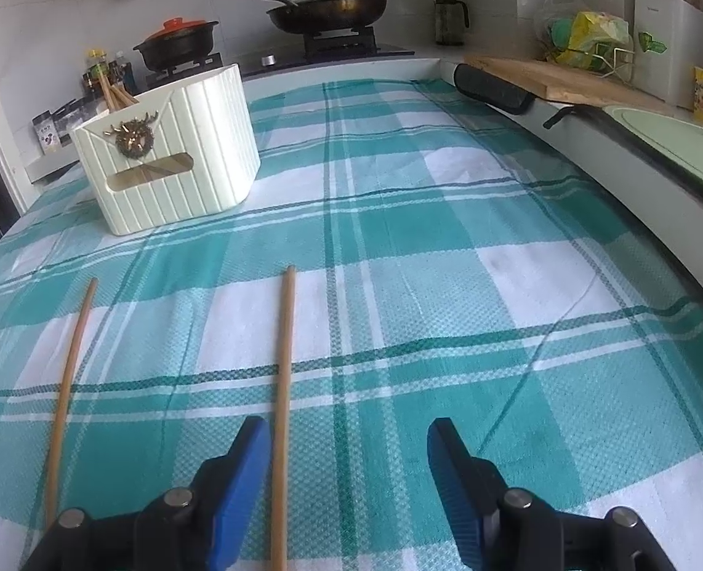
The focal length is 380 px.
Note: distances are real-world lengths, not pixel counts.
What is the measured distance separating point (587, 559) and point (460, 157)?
0.373 m

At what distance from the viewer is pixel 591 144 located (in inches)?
11.15

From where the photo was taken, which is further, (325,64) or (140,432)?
(325,64)

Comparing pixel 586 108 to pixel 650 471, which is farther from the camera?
pixel 586 108

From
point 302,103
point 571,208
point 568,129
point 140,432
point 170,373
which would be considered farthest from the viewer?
point 302,103

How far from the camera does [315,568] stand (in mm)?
110

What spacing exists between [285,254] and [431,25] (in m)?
1.234

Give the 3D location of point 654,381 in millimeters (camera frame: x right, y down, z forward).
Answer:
(160, 45, 146)

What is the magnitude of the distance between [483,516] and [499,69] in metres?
0.557

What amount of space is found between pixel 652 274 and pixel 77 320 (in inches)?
16.99

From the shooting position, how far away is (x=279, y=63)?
0.782 m

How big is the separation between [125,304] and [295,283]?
0.439 feet

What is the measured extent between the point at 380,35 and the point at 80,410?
1.338 meters

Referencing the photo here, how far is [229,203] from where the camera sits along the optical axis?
0.333 meters

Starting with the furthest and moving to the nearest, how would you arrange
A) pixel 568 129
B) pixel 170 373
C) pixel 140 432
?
pixel 568 129 > pixel 170 373 > pixel 140 432

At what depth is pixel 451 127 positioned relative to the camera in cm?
45.0

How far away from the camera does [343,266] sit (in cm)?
24.9

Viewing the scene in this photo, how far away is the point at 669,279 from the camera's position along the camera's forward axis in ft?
0.656

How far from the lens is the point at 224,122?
0.298 meters

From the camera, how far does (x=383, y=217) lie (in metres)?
0.290

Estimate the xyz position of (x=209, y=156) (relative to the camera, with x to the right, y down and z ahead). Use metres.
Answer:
(-0.122, -0.114, 0.300)

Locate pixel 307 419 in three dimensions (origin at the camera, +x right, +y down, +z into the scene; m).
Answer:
(-0.020, 0.061, 0.164)

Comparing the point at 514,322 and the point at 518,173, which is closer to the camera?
the point at 514,322
